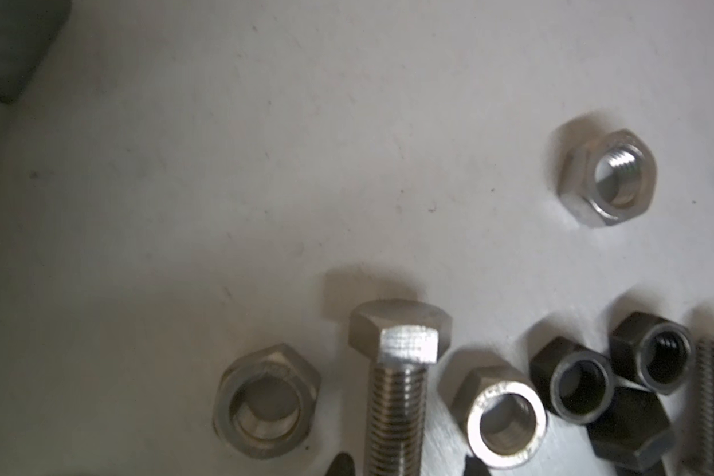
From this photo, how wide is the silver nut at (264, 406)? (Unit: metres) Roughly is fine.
0.02 m.

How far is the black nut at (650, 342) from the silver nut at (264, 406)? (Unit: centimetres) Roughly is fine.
11 cm.

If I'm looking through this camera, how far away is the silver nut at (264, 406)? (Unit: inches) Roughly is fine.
4 in.

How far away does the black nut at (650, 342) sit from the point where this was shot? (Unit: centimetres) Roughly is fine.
12 cm.

